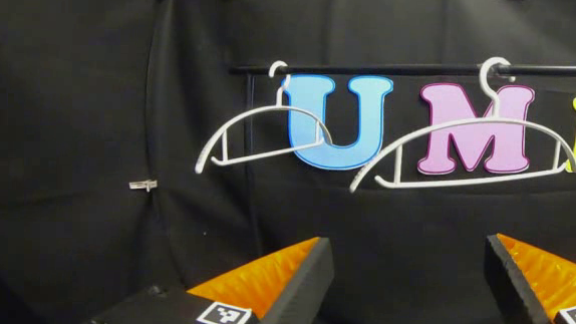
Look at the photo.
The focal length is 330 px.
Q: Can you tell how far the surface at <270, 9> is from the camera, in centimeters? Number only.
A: 93.1
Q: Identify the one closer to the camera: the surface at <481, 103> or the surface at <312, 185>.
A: surface at <481, 103>
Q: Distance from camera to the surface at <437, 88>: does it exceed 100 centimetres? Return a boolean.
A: False
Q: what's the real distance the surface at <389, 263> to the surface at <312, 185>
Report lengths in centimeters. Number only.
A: 36.8
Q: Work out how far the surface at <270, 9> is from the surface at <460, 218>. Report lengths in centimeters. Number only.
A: 94.2
